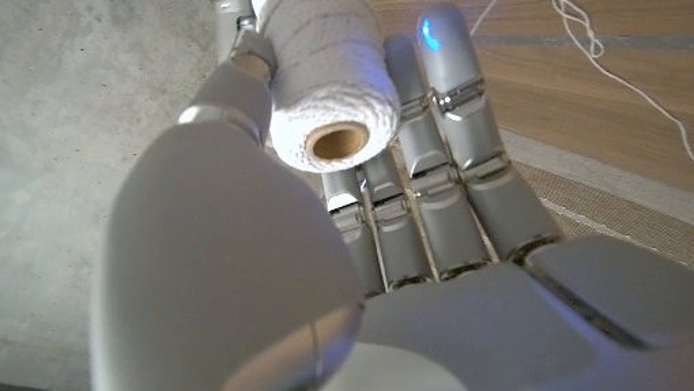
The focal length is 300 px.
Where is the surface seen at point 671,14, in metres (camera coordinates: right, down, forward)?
(0.279, -0.143, 0.298)

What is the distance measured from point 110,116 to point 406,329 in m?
0.979

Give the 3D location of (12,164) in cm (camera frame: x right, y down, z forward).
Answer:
(-86.6, -7.5, 70.1)

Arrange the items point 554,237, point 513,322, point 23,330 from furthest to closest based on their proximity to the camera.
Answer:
point 23,330 → point 554,237 → point 513,322

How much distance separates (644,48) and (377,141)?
1.238 ft

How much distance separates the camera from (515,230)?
0.316 feet

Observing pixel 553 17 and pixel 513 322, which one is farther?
pixel 553 17

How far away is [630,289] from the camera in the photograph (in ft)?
0.203

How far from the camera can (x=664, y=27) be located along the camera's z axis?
12.23 inches

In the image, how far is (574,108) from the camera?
1.583ft

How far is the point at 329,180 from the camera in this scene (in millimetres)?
142

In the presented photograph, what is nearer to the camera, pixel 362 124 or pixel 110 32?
pixel 362 124

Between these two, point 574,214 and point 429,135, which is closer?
point 429,135

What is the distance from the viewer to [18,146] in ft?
2.280

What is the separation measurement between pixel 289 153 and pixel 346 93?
0.033 metres

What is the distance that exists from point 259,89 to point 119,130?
92.1 centimetres

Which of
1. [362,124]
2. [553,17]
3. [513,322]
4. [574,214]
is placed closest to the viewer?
[513,322]

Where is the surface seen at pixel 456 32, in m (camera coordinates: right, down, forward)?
(0.037, -0.051, 0.110)

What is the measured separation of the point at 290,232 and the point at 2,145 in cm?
106.6

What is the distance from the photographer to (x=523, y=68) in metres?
0.489

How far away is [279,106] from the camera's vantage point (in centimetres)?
10.5

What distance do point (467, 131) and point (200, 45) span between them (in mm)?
889

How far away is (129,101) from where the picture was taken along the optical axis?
76.9 centimetres
